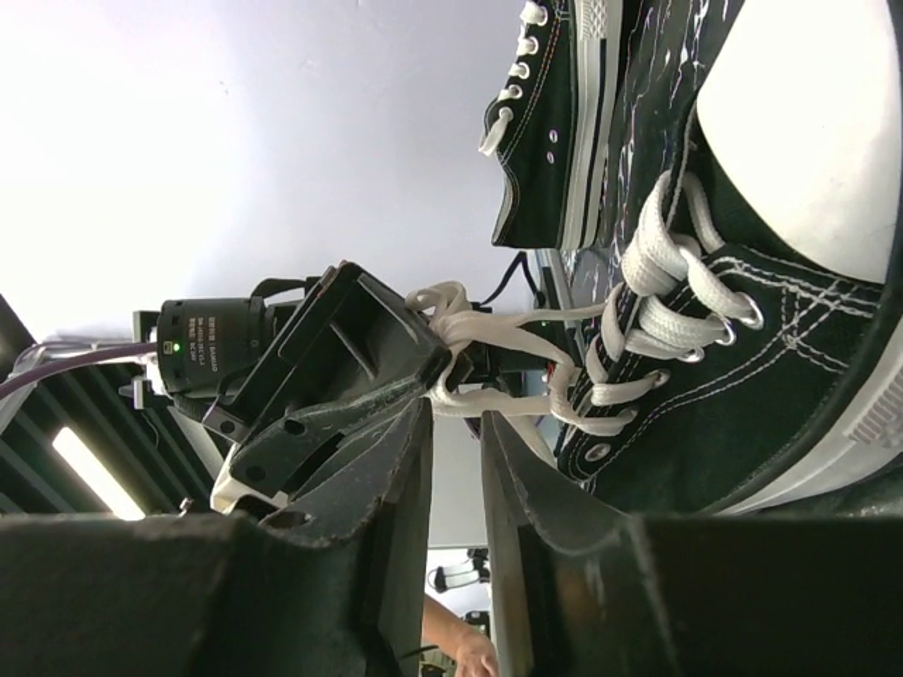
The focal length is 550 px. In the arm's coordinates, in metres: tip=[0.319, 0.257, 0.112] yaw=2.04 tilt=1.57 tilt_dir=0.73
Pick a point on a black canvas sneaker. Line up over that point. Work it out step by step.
Black canvas sneaker: pixel (738, 388)
Where the gripper would land: (725, 413)
Gap right in the picture ≈ -0.011 m, ignoring height (the point only appears right of the landing spot because of the viewpoint)
Gap up in the picture ≈ -0.004 m
Picture right, in the arm's axes = (cos(yaw), sin(yaw)) = (cos(2.04), sin(2.04)) = (-0.452, 0.892)
Picture up, in the arm's axes = (-sin(yaw), cos(yaw)) = (-0.892, -0.452)
Move = gap right × picture right + gap up × picture up = -0.011 × (-0.452, 0.892) + (-0.004) × (-0.892, -0.452) = (0.009, -0.008) m
New position = tip + move = (0.319, 0.257) + (0.009, -0.008) = (0.328, 0.249) m
Distance to move = √(0.009² + (-0.008)²) = 0.012 m
Lined up before moving (within 0.02 m)? 0.012 < 0.02, so yes
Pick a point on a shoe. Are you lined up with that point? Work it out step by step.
Shoe: pixel (550, 116)
Where the gripper would land: (725, 413)
Gap right in the picture ≈ 0.121 m, ignoring height (the point only appears left of the landing spot because of the viewpoint)
Gap up in the picture ≈ -0.242 m, ignoring height (the point only appears above the landing spot because of the viewpoint)
Picture right, in the arm's axes = (cos(yaw), sin(yaw)) = (cos(2.04), sin(2.04)) = (-0.452, 0.892)
Picture up, in the arm's axes = (-sin(yaw), cos(yaw)) = (-0.892, -0.452)
Move = gap right × picture right + gap up × picture up = 0.121 × (-0.452, 0.892) + (-0.242) × (-0.892, -0.452) = (0.161, 0.217) m
New position = tip + move = (0.319, 0.257) + (0.161, 0.217) = (0.480, 0.474) m
Distance to move = √(0.161² + 0.217²) = 0.270 m
Lined up (within 0.02 m)? 0.270 ≥ 0.02, so no
